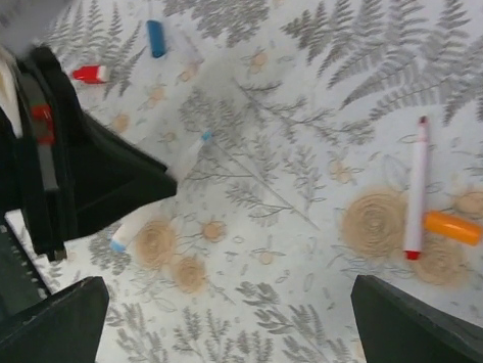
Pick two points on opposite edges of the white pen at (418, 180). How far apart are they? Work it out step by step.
Actual size ≈ 9.0 cm
Endpoints: (411, 260), (424, 116)
Apparent size = sqrt((424 - 411)^2 + (260 - 116)^2) = 145 px
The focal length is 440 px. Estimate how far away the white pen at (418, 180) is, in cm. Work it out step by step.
Distance = focal length * actual size / apparent size = 440 * 9.0 / 145 = 27.3 cm
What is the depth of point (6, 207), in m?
0.223
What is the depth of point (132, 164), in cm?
26.7
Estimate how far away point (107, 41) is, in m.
0.411
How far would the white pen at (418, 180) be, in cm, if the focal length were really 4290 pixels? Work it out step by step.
Distance = focal length * actual size / apparent size = 4290 * 9.0 / 145 = 266.3 cm
